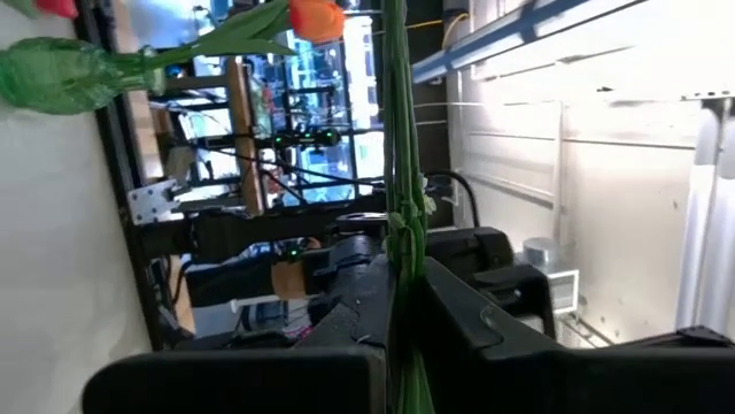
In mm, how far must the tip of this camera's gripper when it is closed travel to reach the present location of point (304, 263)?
197

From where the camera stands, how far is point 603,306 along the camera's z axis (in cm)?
281.8

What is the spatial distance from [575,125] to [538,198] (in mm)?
807

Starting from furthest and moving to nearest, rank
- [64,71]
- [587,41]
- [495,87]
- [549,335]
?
[495,87]
[587,41]
[64,71]
[549,335]

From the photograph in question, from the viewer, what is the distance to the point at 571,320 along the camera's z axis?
10.465 feet

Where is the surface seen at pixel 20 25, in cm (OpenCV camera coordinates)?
(-36.6, -19.2, 38.5)

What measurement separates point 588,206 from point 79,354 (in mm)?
3173

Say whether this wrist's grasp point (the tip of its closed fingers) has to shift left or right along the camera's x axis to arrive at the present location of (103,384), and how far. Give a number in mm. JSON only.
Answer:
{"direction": "left", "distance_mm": 36}

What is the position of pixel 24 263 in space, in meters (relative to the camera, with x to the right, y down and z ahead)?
(-0.331, 0.051, 0.351)

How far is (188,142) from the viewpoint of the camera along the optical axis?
2.290 metres

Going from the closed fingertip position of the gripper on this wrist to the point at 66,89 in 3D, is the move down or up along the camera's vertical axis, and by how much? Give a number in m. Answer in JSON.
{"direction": "up", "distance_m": 0.135}

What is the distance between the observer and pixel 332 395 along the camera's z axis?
0.036 m

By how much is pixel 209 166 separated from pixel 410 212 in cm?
317.0

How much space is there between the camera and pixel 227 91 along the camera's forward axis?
5.573 feet

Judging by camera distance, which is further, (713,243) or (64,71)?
(713,243)

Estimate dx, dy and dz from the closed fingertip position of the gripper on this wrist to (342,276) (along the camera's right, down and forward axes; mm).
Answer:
(-28, 22, 125)

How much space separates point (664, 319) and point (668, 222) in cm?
62.2

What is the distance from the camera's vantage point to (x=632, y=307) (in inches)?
100.79

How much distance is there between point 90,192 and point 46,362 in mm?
204

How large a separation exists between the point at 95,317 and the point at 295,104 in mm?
3241

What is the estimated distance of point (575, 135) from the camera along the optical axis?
2.883 meters

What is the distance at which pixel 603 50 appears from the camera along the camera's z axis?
249.6 centimetres

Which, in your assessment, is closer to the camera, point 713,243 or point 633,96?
point 713,243

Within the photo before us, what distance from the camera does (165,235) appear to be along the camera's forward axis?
55.6 centimetres

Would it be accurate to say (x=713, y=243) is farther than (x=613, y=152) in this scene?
No

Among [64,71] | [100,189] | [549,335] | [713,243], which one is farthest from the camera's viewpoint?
[713,243]

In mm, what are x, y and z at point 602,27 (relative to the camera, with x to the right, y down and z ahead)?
(1538, -1221, 2449)
